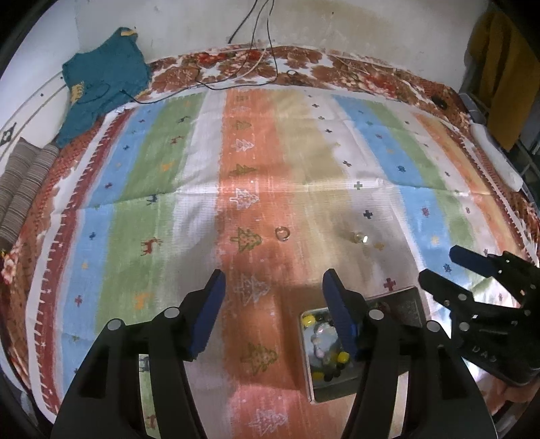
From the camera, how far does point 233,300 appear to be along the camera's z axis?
223mm

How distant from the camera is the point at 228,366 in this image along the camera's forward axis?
0.178m

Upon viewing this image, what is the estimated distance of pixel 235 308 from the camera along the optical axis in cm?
21.8

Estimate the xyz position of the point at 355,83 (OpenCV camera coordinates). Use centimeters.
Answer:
(30.9, -52.8, 61.5)

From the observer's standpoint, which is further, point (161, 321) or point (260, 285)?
point (260, 285)

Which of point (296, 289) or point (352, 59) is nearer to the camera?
point (296, 289)

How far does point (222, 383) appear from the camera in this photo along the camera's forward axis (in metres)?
0.166

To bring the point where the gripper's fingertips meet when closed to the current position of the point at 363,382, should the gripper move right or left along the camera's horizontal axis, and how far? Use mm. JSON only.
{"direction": "right", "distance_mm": 28}

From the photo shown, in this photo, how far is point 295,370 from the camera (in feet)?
0.611

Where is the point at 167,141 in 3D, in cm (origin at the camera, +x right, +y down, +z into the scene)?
(-22.2, -16.9, 37.0)

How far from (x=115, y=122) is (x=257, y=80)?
1.507 feet

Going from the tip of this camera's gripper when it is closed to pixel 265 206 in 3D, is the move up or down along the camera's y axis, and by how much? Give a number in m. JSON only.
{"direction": "up", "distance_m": 0.059}

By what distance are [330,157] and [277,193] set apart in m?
0.137

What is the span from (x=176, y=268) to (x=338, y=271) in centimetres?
21.1

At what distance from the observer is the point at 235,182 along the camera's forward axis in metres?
0.320

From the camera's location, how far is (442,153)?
1.487ft

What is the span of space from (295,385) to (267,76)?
777mm

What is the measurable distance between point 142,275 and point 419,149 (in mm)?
662

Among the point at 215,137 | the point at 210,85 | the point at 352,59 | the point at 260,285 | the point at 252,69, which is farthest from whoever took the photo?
the point at 352,59

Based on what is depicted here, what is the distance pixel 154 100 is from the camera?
486 millimetres

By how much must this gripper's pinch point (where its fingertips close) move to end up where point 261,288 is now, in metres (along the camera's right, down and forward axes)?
(-0.014, 0.043, 0.106)

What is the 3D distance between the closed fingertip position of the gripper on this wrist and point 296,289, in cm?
12.5

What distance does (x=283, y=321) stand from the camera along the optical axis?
219 mm

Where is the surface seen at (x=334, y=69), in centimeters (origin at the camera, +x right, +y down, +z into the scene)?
(23.8, -60.6, 62.8)

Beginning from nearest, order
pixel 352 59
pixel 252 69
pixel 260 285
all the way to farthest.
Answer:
pixel 260 285 < pixel 252 69 < pixel 352 59

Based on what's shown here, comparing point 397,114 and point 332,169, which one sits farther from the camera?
point 397,114

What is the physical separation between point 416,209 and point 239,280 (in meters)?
0.328
